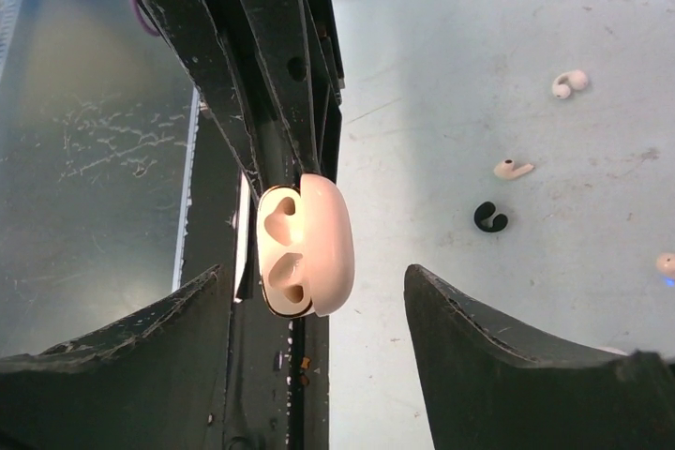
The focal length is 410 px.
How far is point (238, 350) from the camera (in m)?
0.37
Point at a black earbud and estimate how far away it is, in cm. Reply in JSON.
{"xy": [486, 216], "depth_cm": 33.5}
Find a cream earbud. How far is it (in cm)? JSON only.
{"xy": [508, 172], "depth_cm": 33.8}
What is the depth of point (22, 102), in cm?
55.9
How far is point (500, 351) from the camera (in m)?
0.07
